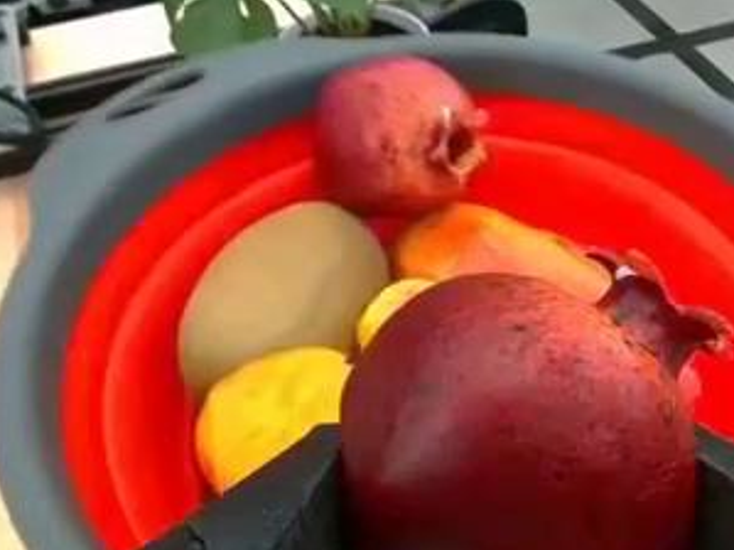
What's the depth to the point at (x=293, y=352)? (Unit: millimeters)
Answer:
182
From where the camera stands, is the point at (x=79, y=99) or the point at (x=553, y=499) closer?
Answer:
point at (x=553, y=499)
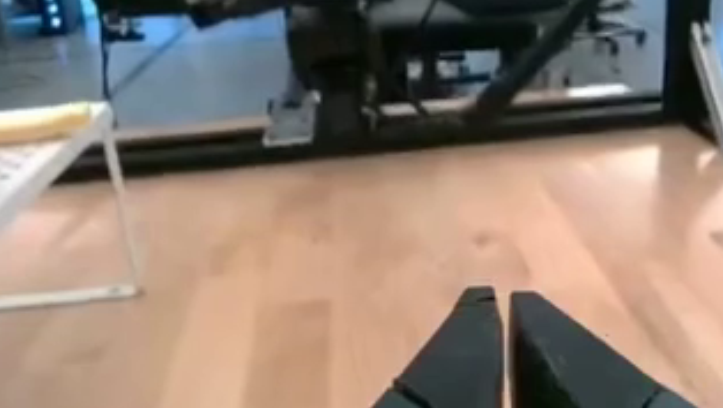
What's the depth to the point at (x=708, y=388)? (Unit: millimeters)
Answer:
380
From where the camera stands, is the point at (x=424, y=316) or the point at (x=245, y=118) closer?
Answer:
point at (x=424, y=316)
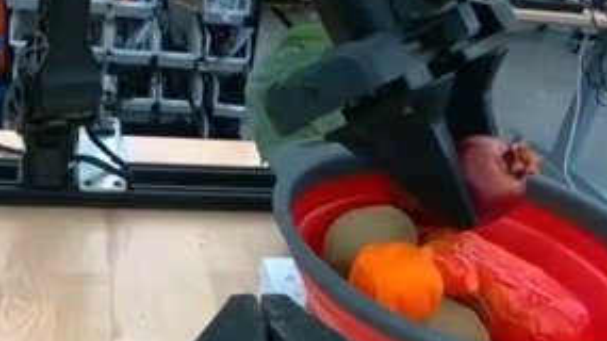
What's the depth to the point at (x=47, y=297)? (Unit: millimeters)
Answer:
570
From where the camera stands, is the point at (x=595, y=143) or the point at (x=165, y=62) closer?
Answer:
point at (x=165, y=62)
